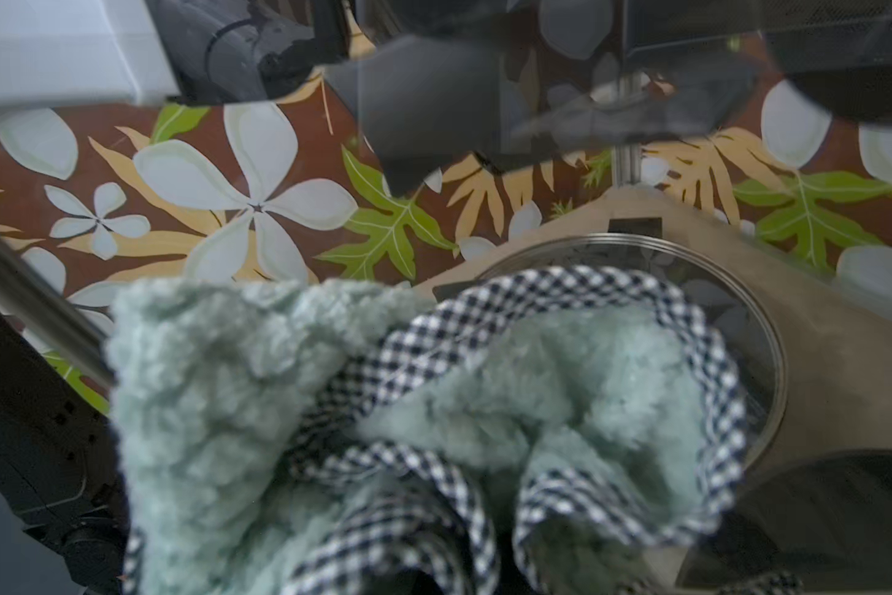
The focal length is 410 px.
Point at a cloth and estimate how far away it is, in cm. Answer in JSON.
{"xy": [346, 427], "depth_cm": 7.0}
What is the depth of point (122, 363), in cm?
5.6
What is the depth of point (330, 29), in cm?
17.8
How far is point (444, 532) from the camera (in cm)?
6.3
